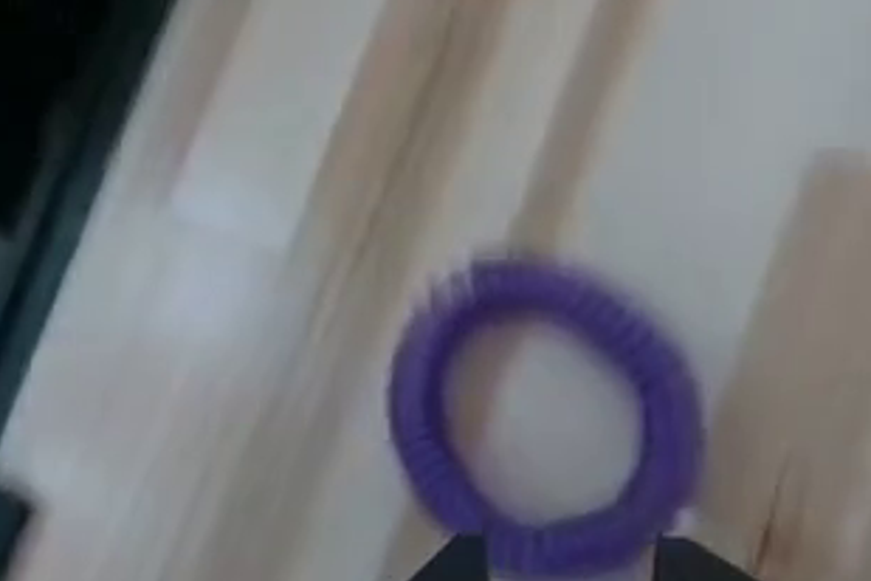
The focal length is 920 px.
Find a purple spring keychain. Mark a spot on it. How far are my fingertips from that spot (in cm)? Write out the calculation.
Where the fingertips would meet: at (575, 570), depth ≈ 10.9 cm
Purple spring keychain: at (511, 289), depth ≈ 14.9 cm
Ahead = object depth − fingertip depth = 14.9 − 10.9 = 4.0 cm
Right of the fingertips ≈ -0.6 cm
Down from the fingertips ≈ -3.9 cm
Straight-line distance = √(ahead² + right² + down²) = √(4.0² + (-0.6)² + (-3.9)²) = 5.6 cm
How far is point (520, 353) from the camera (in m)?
0.150
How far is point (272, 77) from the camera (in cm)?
18.3
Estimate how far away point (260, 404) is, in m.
0.167
